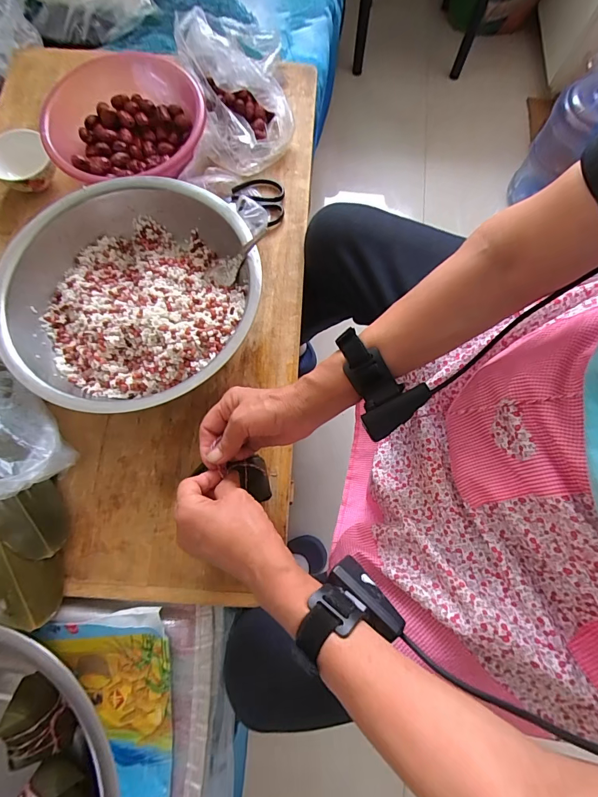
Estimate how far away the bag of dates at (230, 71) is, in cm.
58.6
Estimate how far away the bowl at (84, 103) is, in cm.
57.0
